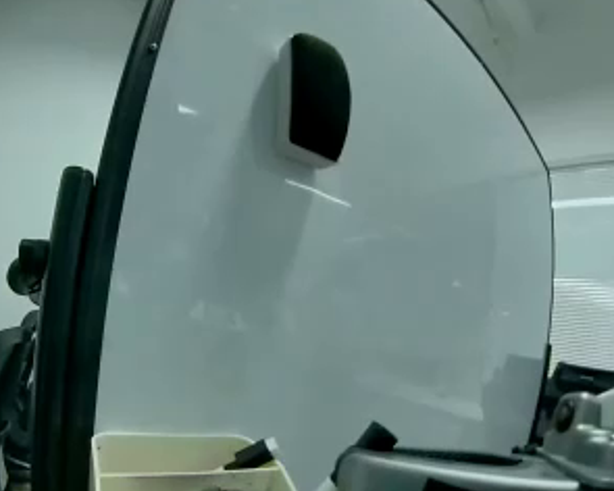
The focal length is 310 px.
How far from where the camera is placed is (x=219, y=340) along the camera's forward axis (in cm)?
21.3

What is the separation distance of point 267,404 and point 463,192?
1.404ft

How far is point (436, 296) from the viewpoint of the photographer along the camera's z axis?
1.332ft

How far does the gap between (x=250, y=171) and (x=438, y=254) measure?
277 millimetres

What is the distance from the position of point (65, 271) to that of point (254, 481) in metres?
0.179

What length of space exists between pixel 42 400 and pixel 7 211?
5.926ft

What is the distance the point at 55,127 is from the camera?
146.3cm

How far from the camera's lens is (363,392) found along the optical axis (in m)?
0.303

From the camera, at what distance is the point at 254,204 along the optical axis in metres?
0.249

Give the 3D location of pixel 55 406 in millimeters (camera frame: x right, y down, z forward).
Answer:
(-146, 89, 128)

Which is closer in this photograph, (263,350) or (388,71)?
(263,350)

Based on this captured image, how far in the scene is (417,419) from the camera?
367mm

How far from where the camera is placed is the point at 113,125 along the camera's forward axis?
18.9 centimetres

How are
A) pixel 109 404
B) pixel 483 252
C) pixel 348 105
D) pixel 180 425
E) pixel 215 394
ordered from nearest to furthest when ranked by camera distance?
pixel 109 404
pixel 180 425
pixel 215 394
pixel 348 105
pixel 483 252

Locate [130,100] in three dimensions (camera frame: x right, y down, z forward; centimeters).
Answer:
(-11.5, -10.8, 19.8)

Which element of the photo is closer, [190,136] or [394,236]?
[190,136]

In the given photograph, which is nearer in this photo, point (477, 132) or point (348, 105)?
point (348, 105)

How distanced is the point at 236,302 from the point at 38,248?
0.459 ft

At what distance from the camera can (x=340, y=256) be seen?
11.79 inches

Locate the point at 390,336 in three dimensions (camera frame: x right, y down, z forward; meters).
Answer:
(0.092, 0.094, 0.337)

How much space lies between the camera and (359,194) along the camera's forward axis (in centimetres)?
32.8

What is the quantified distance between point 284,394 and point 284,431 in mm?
35

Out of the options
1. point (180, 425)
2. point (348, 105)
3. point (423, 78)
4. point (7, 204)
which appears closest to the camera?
point (180, 425)
